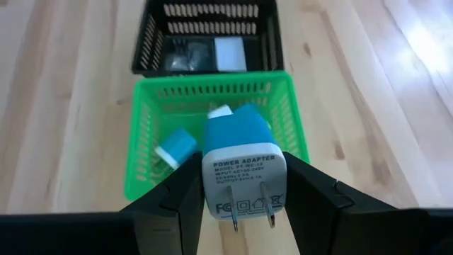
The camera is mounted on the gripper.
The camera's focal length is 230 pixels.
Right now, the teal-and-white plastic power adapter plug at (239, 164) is 2.5 centimetres from the gripper tips.
